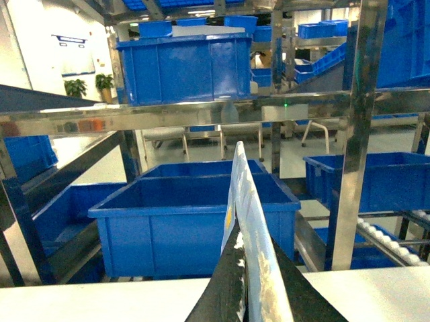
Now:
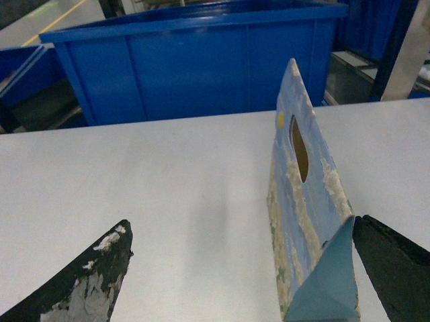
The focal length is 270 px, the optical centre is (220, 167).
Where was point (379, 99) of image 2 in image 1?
[330, 267]
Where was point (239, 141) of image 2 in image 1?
hidden
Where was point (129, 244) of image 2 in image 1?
on the gripper
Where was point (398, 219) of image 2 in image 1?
out of view
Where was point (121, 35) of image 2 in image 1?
[146, 214]
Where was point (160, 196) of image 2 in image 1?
out of view
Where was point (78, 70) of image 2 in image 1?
[109, 234]
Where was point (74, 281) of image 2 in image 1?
on the gripper
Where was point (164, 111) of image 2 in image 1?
[169, 265]
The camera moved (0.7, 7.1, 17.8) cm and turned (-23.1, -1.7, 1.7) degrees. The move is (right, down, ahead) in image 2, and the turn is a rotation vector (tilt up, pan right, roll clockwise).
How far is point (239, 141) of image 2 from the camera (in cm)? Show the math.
In image 1: hidden, so can't triangulate
Depth ≈ 36.8 cm
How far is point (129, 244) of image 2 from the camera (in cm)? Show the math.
In image 1: it moves with the camera, so can't triangulate
Depth ≈ 9.7 cm
